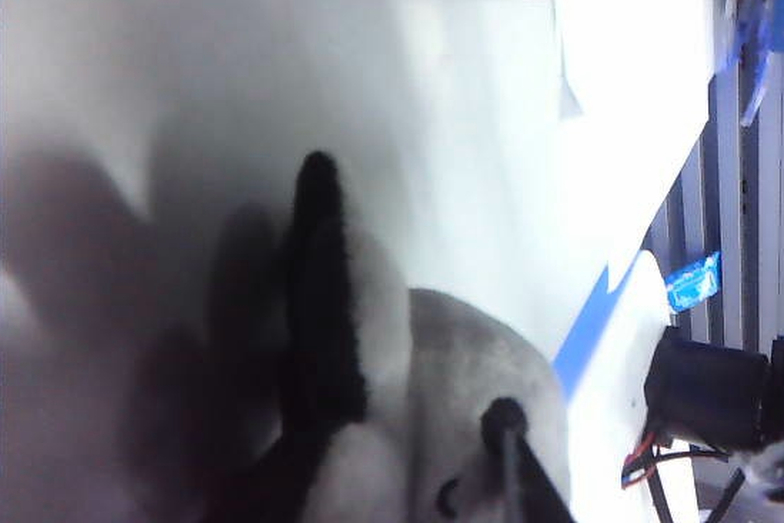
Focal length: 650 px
(1) In gripper-forward terms, how far away is the octopus near (469, 410) from the tips in centimeters?
Solution: 1.2
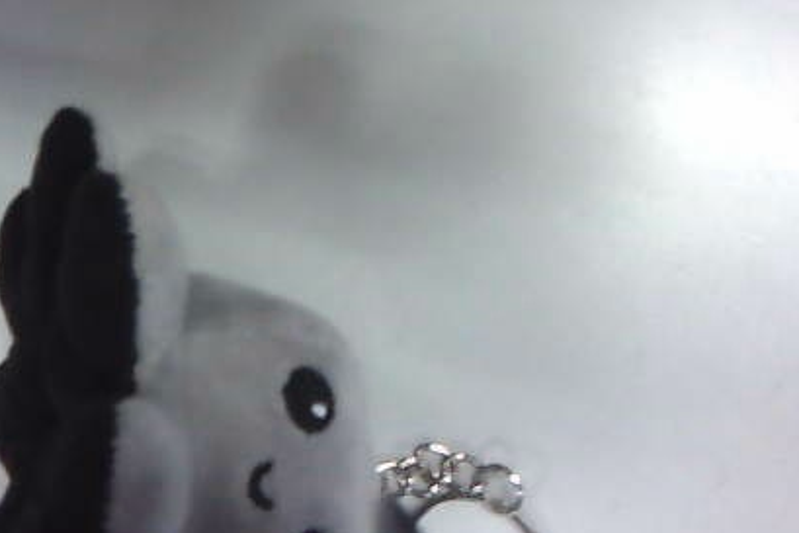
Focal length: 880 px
(2) In gripper-forward terms, how far away is the octopus near (243, 469) from the tips in centimeters?
Solution: 1.4
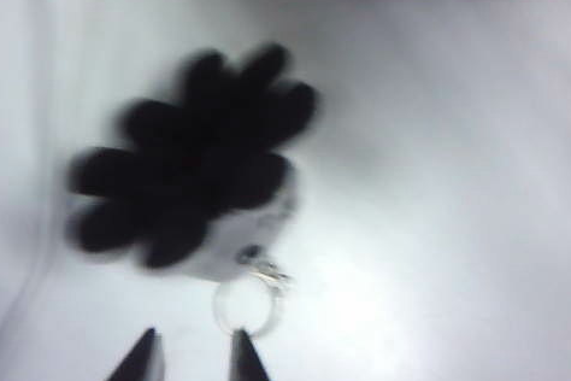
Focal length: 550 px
(3) In gripper-forward terms, how far away is the octopus near (198, 156) from the tips in centimeters?
Solution: 8.2
